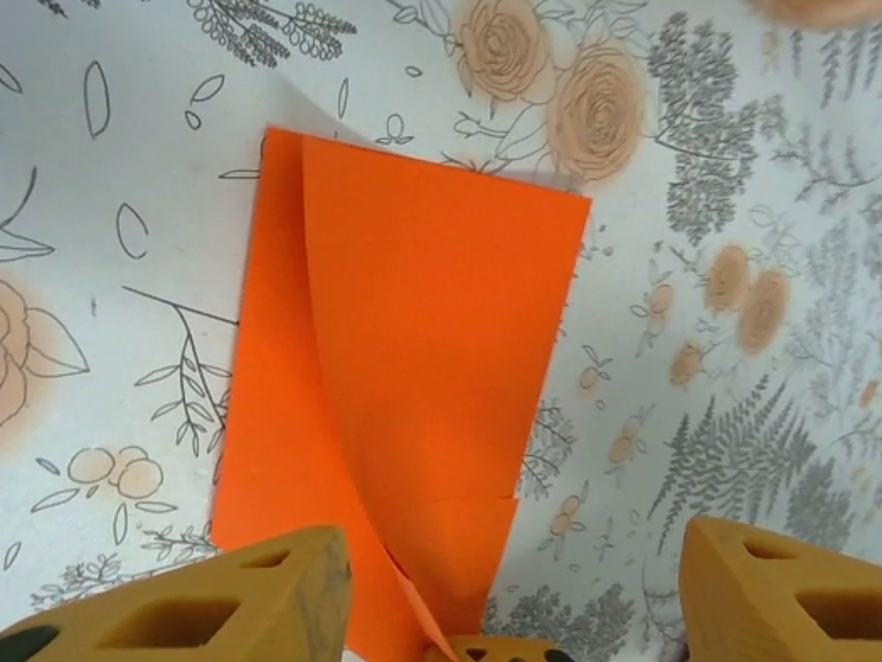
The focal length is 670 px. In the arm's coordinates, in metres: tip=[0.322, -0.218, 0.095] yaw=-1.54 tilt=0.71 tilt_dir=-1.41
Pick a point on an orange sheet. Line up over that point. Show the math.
Orange sheet: at (409, 280)
Going straight down, the gripper lands at: (278, 364)
Offset right in the image ≈ 0.036 m
Offset up in the image ≈ 0.013 m
Image right, in the arm's axes = (cos(yaw), sin(yaw)) = (cos(-1.54), sin(-1.54)) = (0.031, -1.000)
Image up, in the arm's axes = (-sin(yaw), cos(yaw)) = (1.000, 0.031)
Move = offset right × image right + offset up × image up = 0.036 × (0.031, -1.000) + 0.013 × (1.000, 0.031) = (0.014, -0.036) m
New position = tip + move = (0.322, -0.218) + (0.014, -0.036) = (0.336, -0.254) m
Distance to move = √(0.014² + (-0.036)²) = 0.039 m
Lined up before the move (within 0.02 m)? 0.039 ≥ 0.02, so no
